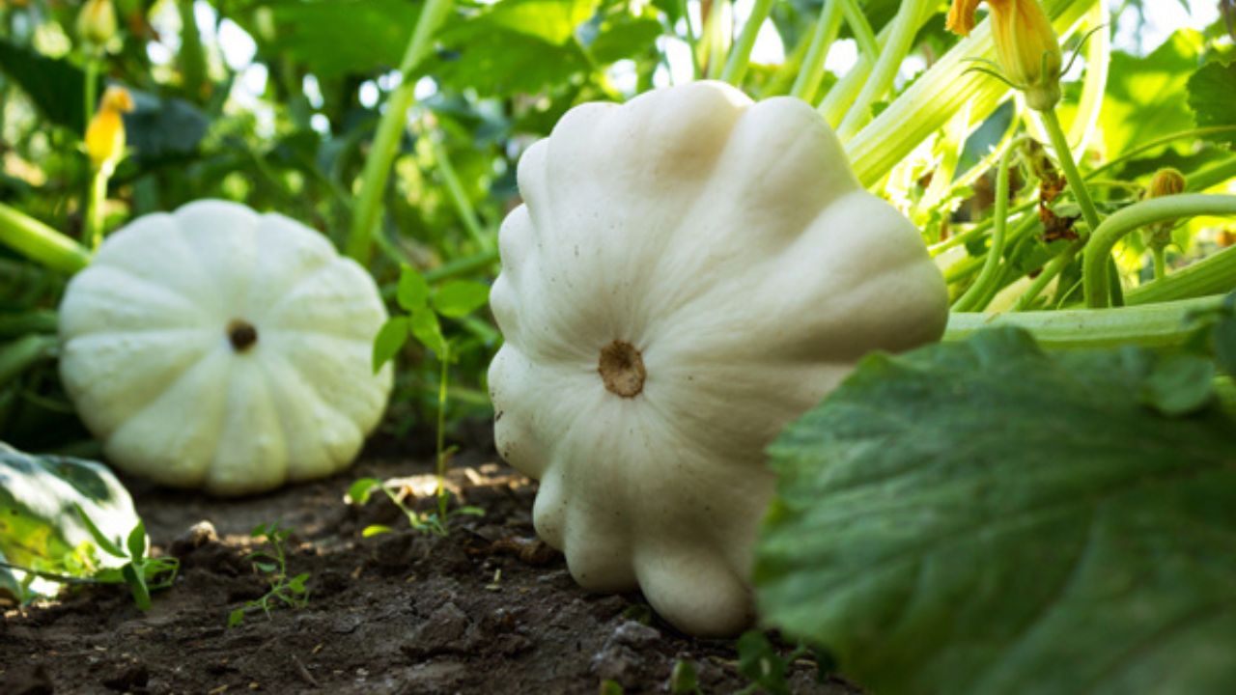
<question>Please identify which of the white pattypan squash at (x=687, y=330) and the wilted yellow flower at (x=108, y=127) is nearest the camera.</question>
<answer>The white pattypan squash.</answer>
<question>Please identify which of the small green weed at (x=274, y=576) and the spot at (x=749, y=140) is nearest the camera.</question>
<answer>The spot at (x=749, y=140).</answer>
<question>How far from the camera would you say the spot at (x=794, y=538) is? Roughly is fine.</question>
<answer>48 cm.</answer>
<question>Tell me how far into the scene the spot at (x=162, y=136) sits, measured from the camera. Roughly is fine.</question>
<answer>123 cm.</answer>
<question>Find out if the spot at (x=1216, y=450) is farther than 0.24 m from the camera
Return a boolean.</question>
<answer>True</answer>
